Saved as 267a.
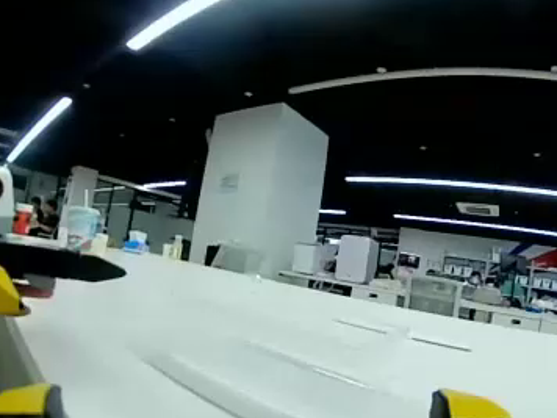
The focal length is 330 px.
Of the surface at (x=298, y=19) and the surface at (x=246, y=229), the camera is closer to the surface at (x=298, y=19).
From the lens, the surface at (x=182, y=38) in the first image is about 9.1ft away.
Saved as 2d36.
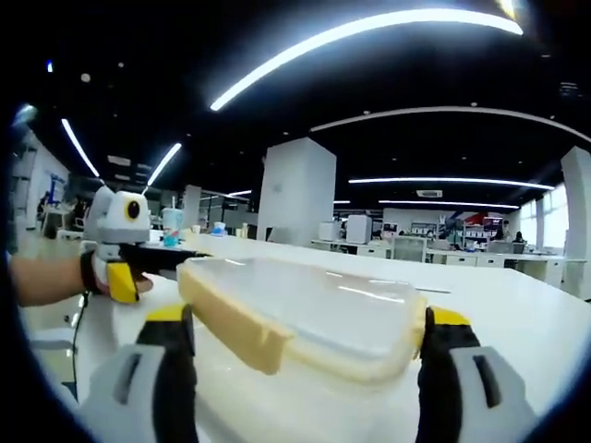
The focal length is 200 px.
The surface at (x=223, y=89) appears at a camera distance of 6.9ft.
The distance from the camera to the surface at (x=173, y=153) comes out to 12.0ft.
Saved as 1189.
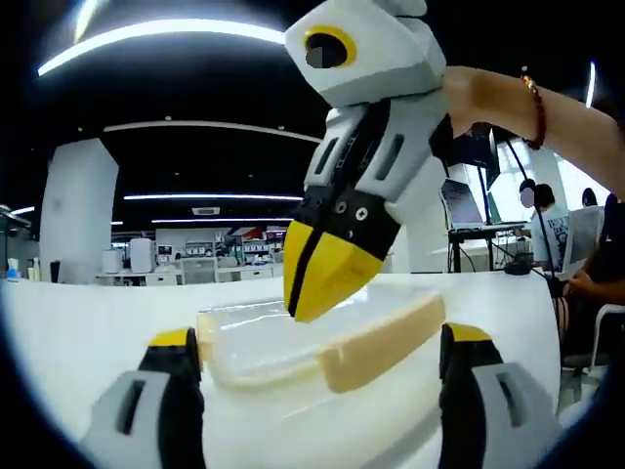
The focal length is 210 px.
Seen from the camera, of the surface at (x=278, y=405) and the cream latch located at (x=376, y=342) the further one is the surface at (x=278, y=405).
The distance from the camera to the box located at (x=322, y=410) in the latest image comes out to 0.4ft.
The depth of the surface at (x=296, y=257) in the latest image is 0.3ft.
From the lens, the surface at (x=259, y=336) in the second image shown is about 0.2ft away.
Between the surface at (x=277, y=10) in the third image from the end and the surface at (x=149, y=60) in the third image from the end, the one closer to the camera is the surface at (x=277, y=10) in the third image from the end.
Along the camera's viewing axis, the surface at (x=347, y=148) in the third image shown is 0.3ft out.
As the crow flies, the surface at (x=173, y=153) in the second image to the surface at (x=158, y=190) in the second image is 6.4ft.
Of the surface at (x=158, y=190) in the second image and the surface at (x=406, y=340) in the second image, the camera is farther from the surface at (x=158, y=190) in the second image.
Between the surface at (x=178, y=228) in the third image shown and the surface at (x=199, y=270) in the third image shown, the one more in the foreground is the surface at (x=199, y=270) in the third image shown.
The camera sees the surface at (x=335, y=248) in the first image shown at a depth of 10.4ft.
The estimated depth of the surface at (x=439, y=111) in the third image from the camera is 0.2ft.
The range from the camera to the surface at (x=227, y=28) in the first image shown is 8.7ft.
